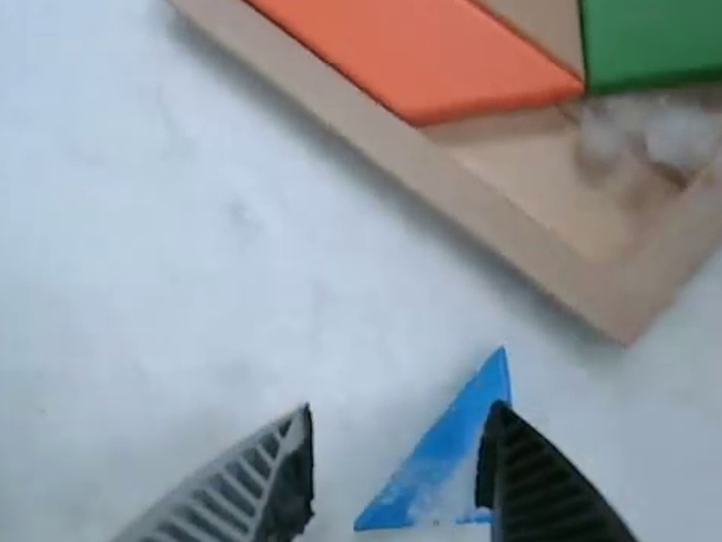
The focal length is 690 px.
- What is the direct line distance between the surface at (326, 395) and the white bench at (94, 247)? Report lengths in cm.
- The distance is about 5.9 centimeters.
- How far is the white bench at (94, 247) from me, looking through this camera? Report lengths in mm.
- 149 millimeters, roughly.
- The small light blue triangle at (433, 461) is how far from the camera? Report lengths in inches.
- It's roughly 5.3 inches from the lens.
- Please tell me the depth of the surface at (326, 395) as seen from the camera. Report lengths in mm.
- 143 millimeters.
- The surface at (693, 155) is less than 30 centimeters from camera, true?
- yes
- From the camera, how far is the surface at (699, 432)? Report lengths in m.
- Roughly 0.133 meters.
